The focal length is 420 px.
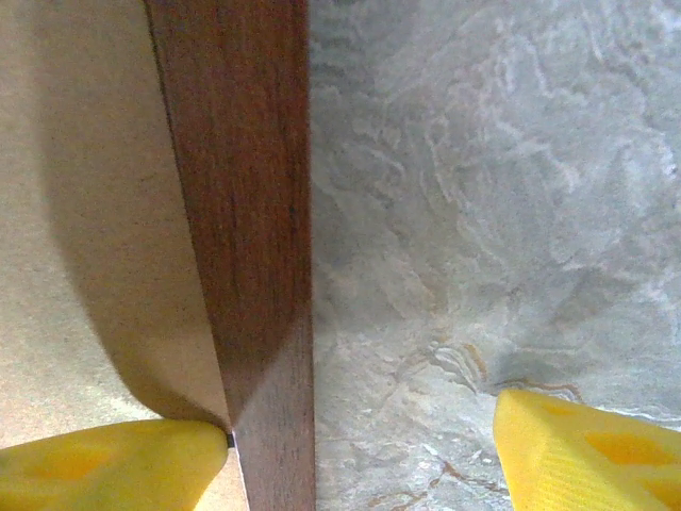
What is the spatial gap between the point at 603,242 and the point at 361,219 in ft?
0.151

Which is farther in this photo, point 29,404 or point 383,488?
point 383,488

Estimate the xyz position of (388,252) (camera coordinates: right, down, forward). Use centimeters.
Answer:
(0.8, -0.1, 7.4)

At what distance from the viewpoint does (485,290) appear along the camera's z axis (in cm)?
8.1

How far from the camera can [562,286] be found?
0.269 ft

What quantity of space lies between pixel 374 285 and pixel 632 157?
48 mm

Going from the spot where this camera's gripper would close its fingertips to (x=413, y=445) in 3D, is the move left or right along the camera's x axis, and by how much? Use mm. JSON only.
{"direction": "right", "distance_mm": 18}

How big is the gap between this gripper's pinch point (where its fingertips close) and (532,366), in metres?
0.044

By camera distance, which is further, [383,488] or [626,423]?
[383,488]

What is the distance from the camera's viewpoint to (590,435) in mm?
70

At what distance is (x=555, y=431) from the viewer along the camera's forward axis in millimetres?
71

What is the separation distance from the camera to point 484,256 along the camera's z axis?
7.6 cm

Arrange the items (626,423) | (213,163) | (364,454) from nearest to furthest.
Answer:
(213,163)
(626,423)
(364,454)

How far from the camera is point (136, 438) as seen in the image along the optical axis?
7.1 cm

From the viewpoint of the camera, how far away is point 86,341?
0.067 m

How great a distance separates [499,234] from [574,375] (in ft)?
0.157

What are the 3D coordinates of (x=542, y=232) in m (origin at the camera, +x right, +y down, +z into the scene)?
(0.036, -0.004, 0.074)

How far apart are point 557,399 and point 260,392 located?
0.059m

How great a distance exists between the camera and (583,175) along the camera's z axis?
0.225 feet

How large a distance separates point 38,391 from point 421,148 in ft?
0.262

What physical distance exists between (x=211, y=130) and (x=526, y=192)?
0.051m

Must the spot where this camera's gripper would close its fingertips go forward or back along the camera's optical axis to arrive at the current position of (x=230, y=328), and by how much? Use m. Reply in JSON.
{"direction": "back", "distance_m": 0.031}

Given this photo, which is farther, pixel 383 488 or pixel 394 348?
pixel 383 488

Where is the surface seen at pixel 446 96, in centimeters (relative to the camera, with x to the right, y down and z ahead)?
(1.5, -2.3, 6.0)

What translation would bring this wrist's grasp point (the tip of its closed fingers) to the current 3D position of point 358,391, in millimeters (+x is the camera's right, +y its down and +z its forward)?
(3, -5, 1)

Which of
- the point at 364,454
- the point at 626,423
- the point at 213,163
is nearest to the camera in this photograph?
the point at 213,163

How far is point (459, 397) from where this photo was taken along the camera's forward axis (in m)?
0.099
